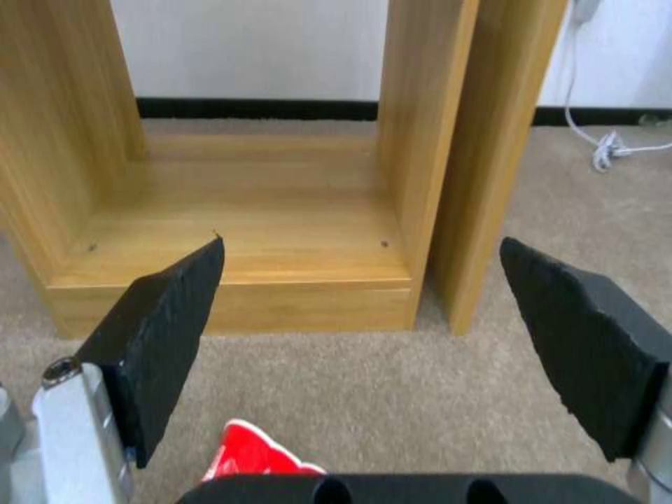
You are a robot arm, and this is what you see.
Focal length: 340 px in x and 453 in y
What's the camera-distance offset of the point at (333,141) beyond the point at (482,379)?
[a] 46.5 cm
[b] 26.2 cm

b

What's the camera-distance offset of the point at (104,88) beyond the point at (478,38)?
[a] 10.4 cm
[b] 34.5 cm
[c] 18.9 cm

c

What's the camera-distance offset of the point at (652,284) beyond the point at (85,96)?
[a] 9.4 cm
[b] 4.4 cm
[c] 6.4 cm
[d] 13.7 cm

a

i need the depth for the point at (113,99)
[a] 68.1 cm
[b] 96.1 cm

a

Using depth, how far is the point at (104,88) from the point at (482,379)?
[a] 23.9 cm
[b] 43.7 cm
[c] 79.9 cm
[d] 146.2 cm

c

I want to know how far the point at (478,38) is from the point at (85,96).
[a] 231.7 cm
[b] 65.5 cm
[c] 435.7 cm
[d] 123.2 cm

b

